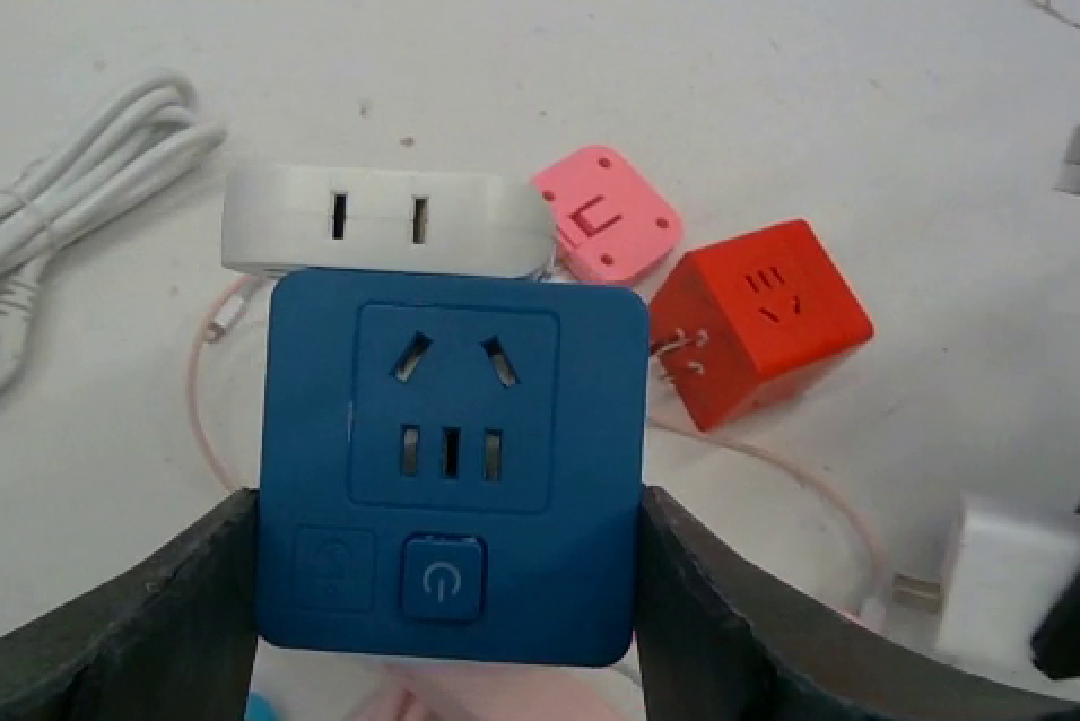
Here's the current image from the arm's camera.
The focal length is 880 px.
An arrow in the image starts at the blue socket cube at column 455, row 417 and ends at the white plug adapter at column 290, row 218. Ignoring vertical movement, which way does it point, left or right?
left
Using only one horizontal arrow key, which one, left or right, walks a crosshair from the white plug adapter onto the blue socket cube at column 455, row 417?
right
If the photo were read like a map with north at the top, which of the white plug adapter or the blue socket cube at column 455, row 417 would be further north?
the white plug adapter
